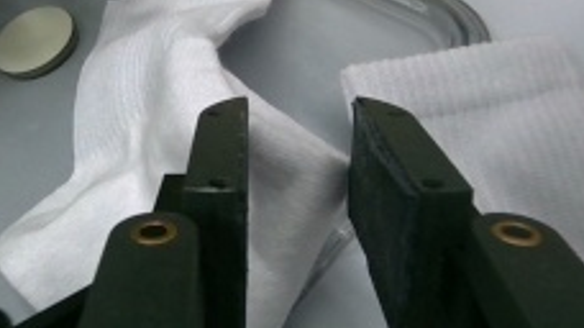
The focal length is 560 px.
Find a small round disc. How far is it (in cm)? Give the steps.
Location: (37, 37)
Opposite edges: (6, 71), (66, 12)
Size in the image = √((66 − 6)² + (71 − 12)²) = 84 px
True size ≈ 3.4 cm
Depth = focal length × true size / size in the image = 560 × 3.4 / 84 = 22.7 cm
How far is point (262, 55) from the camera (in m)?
0.198
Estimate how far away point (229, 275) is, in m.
0.076
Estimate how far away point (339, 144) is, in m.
0.169
